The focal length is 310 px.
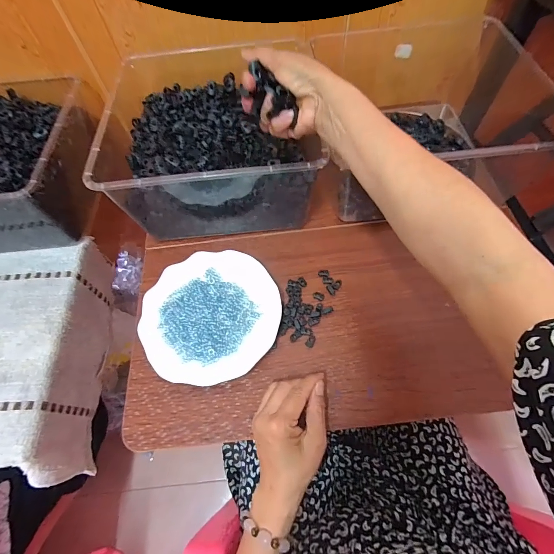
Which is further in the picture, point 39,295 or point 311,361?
point 39,295

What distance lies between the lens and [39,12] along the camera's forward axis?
0.478 metres

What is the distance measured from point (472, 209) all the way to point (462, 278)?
2.18 inches

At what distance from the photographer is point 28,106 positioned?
20.18 inches

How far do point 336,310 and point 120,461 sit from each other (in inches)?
34.70

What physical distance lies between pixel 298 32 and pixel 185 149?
0.931 feet

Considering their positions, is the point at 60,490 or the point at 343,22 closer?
the point at 343,22

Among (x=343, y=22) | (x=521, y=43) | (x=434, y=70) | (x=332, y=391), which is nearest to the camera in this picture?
(x=332, y=391)

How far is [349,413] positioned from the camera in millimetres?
368

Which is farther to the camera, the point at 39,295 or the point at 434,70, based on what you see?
the point at 434,70

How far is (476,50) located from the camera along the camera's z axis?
544 mm

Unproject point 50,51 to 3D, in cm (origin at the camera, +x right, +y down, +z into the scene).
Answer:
(-37.7, -37.6, 51.1)

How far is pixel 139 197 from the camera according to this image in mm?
415

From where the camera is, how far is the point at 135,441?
0.363m

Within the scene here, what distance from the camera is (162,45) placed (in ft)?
1.711

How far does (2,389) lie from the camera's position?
0.417 meters

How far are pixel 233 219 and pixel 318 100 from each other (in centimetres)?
20.0

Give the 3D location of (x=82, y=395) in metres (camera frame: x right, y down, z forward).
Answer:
(-0.311, 0.189, 0.492)

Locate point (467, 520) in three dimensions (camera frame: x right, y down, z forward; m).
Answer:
(0.241, 0.308, 0.388)

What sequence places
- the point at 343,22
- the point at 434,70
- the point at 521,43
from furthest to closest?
the point at 434,70
the point at 343,22
the point at 521,43

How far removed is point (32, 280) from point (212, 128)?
0.384 meters

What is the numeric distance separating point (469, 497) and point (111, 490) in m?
0.921

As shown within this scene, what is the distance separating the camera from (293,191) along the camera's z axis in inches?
16.38
